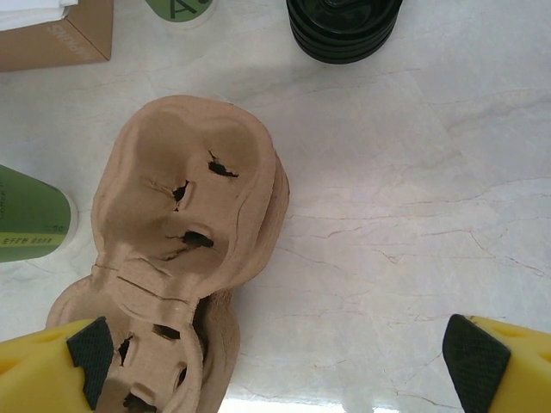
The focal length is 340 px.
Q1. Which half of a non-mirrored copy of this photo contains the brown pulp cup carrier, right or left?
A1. left

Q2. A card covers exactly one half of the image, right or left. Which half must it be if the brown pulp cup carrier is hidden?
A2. left

